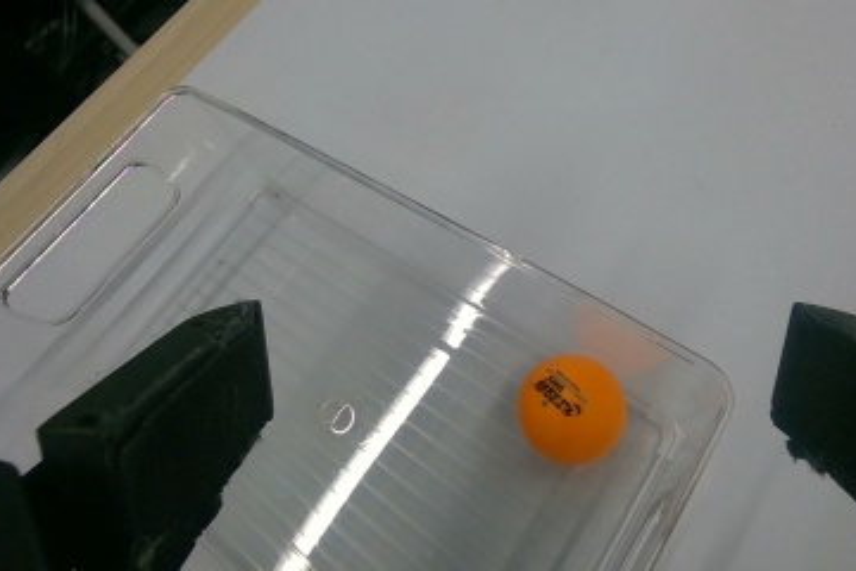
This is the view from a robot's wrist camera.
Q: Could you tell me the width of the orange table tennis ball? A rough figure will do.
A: 4 centimeters
